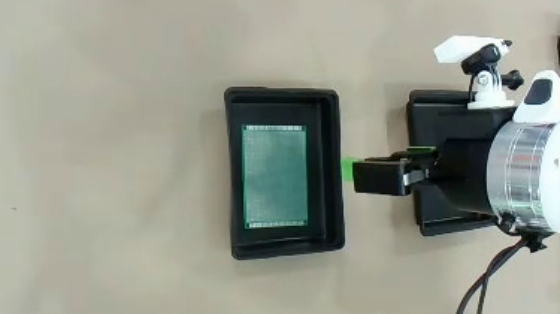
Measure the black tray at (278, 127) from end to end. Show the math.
Actual size ≈ 19.1 cm
Opposite edges: (282, 88), (288, 254)
Size in the image = √((288 - 282)² + (254 - 88)²) = 166 px
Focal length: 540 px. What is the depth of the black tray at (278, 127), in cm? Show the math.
Distance = focal length · actual size / size in the image = 540 · 19.1 / 166 = 62.1 cm
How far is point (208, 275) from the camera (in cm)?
60.5
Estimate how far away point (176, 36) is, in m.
0.569
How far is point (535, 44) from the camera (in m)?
0.802
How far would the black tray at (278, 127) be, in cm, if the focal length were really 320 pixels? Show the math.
Distance = focal length · actual size / size in the image = 320 · 19.1 / 166 = 36.8 cm
